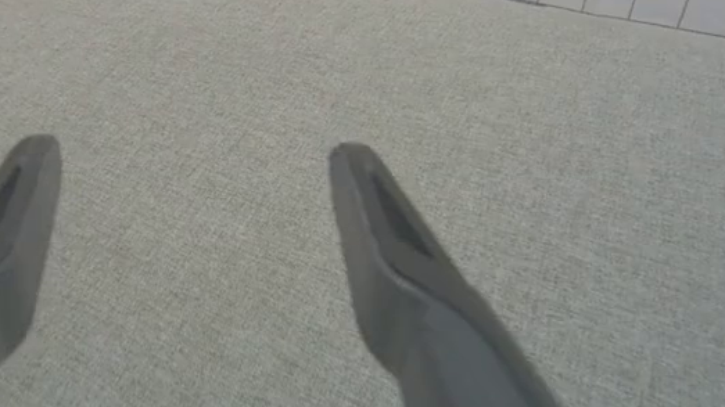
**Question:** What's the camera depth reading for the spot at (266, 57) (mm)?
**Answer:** Roughly 300 millimeters.

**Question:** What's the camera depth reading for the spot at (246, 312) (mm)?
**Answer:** Roughly 210 millimeters.

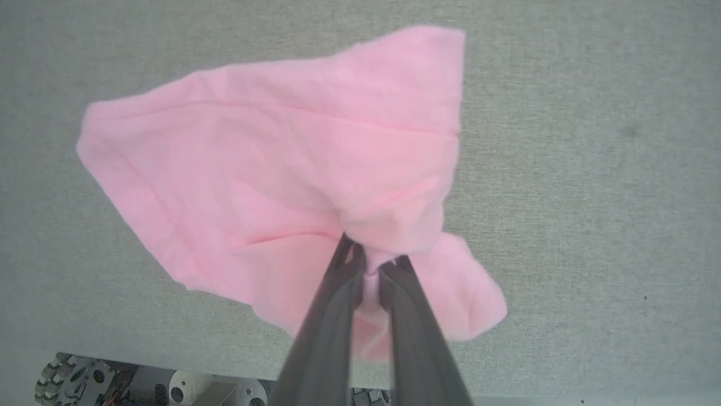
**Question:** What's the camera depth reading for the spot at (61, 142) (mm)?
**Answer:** Roughly 195 millimeters.

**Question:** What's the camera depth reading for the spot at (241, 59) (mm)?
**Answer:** Roughly 179 millimeters.

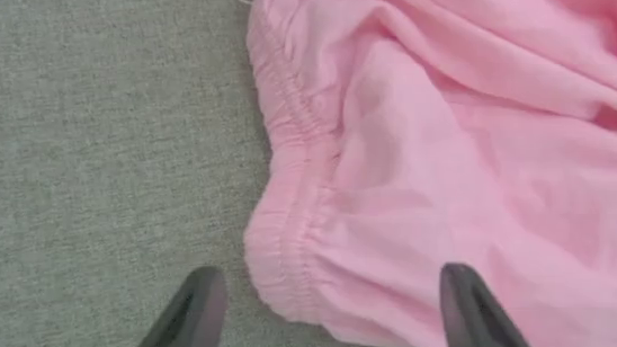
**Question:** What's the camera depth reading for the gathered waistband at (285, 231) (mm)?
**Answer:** Roughly 146 millimeters.

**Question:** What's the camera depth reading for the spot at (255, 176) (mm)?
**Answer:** Roughly 186 millimeters.

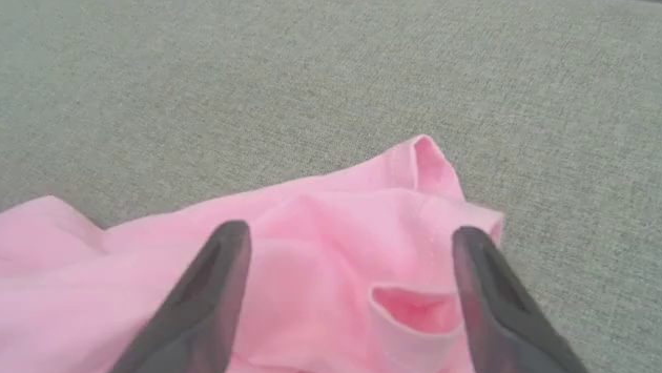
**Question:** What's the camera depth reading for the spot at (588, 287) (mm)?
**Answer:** Roughly 148 millimeters.

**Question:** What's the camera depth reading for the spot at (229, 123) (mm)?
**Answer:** Roughly 227 millimeters.

